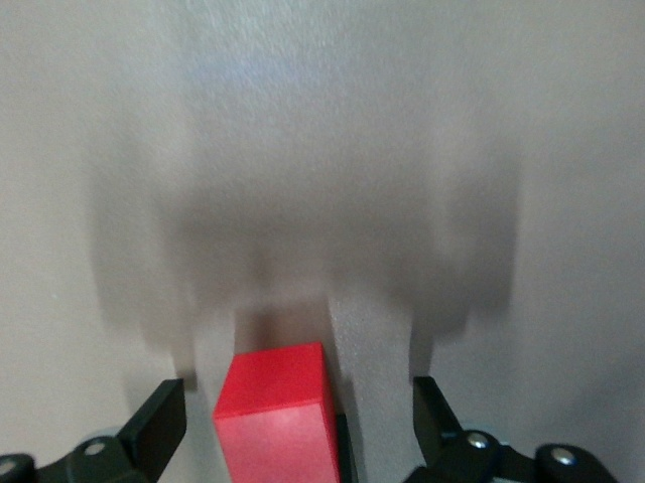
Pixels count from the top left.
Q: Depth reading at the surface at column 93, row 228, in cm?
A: 13.9
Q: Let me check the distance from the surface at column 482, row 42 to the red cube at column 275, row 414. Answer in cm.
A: 13.4
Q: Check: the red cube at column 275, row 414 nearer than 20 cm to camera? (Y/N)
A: Y
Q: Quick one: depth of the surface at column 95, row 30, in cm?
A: 12.2
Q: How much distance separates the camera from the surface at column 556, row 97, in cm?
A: 13.0
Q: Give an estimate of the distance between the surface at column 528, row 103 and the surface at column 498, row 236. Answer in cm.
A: 4.7
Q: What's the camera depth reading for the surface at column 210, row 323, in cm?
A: 15.0
